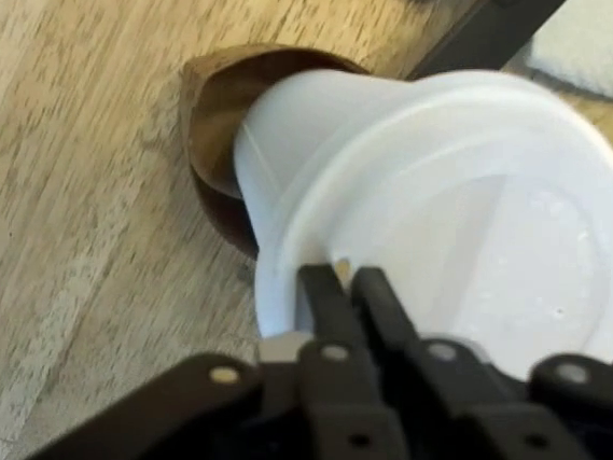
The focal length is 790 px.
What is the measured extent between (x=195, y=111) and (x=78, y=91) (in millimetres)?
48

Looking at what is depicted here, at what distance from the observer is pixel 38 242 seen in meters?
0.316

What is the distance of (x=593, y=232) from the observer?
173 mm

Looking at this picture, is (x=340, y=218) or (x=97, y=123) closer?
(x=340, y=218)

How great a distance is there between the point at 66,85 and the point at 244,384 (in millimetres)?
212

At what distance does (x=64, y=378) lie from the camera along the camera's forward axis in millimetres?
340

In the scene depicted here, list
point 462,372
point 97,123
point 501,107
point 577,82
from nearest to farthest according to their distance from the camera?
1. point 462,372
2. point 501,107
3. point 97,123
4. point 577,82

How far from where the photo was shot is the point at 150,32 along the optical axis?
0.297 meters

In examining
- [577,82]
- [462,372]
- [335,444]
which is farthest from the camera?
[577,82]

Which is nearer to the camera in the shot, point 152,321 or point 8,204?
point 8,204

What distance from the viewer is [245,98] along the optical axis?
0.291m

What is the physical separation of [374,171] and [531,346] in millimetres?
55

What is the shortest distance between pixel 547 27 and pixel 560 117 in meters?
0.170

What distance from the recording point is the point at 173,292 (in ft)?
1.115

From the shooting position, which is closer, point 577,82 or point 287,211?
point 287,211

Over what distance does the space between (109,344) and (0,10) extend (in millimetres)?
148

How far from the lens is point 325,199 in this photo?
0.529 feet

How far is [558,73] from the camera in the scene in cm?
33.0

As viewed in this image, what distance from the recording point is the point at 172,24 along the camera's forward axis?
298mm

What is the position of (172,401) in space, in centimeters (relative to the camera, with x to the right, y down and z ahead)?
(-1.9, 2.4, 11.1)

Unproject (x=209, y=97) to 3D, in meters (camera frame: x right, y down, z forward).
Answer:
(-0.036, -0.049, 0.292)

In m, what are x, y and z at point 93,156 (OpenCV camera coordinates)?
(-0.085, -0.029, 0.309)

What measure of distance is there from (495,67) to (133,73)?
0.132 metres
